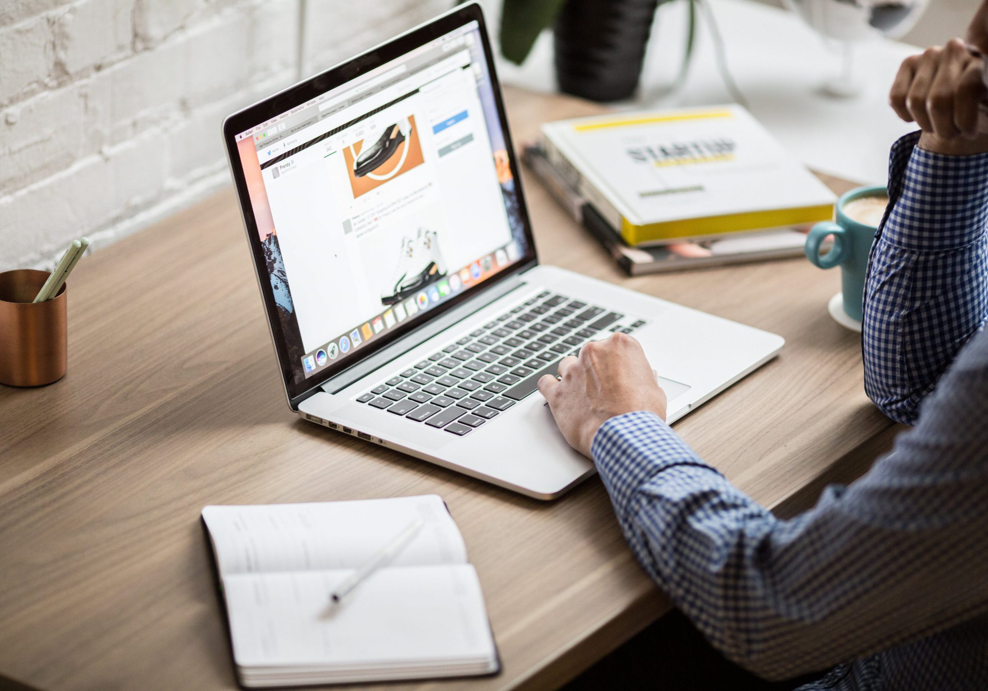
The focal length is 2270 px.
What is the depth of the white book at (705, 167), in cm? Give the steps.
Opposite edges: (542, 129), (831, 215)
Actual span parallel to the image plane: about 29.8 cm
Span in pixels = sqrt((831 - 542)^2 + (215 - 129)^2) = 302 px
Distance from the camera = focal length * actual span / span in pixels = 2270 * 29.8 / 302 = 224.0 cm
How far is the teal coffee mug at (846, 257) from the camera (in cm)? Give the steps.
Opposite edges: (875, 186), (847, 328)
Actual span parallel to the image plane: about 13.0 cm
Span in pixels = sqrt((875 - 847)^2 + (328 - 186)^2) = 145 px
Distance from the camera = focal length * actual span / span in pixels = 2270 * 13.0 / 145 = 203.5 cm
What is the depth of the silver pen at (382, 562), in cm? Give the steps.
Opposite edges: (331, 601), (424, 522)
Actual span parallel to the image plane: about 9.3 cm
Span in pixels = sqrt((424 - 331)^2 + (601 - 522)^2) = 122 px
Distance from the camera = focal length * actual span / span in pixels = 2270 * 9.3 / 122 = 173.0 cm
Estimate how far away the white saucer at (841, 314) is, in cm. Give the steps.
Opposite edges: (834, 295), (858, 332)
Actual span parallel to the image plane: about 4.1 cm
Span in pixels = sqrt((858 - 834)^2 + (332 - 295)^2) = 44 px
Distance from the camera = focal length * actual span / span in pixels = 2270 * 4.1 / 44 = 211.5 cm
